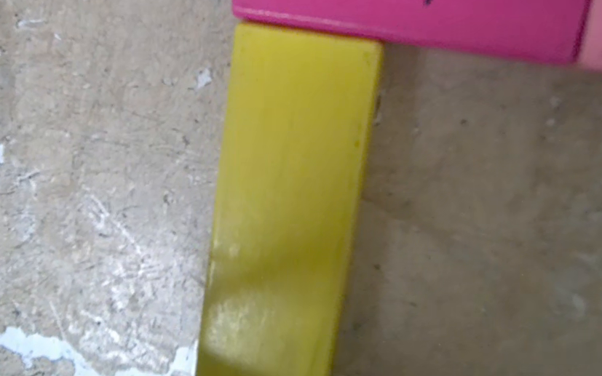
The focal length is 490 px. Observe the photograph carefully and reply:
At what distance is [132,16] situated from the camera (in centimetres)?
11.2

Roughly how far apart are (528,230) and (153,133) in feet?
0.279

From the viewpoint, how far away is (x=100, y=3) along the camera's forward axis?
11.3 cm

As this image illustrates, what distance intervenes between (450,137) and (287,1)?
4.2 cm

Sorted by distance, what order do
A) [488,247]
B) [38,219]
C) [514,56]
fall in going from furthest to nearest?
[38,219], [488,247], [514,56]

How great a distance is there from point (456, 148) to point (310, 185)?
32 millimetres

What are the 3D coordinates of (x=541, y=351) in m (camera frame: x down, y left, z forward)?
(0.031, -0.049, 0.110)

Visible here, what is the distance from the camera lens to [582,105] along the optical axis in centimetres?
9.8

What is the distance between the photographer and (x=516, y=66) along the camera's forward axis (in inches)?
3.89

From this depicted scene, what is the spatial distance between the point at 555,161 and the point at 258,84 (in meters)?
0.060

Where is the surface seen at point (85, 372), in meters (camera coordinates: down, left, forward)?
(0.047, 0.060, 0.136)

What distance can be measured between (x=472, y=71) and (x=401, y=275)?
43 mm

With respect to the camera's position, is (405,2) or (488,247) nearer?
(405,2)

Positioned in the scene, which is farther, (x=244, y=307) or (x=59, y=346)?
(x=59, y=346)

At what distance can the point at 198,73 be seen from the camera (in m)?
0.112

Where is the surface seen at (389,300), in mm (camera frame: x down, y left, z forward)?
(23, -19, 113)

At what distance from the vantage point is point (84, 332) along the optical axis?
0.436 ft

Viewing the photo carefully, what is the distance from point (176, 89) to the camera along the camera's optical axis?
11.4 cm

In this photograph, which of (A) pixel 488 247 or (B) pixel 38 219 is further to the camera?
(B) pixel 38 219

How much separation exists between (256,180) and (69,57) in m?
0.060

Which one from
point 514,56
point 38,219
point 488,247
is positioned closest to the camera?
point 514,56

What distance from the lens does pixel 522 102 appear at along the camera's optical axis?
100mm

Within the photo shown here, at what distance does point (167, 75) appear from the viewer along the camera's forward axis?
11.3 centimetres
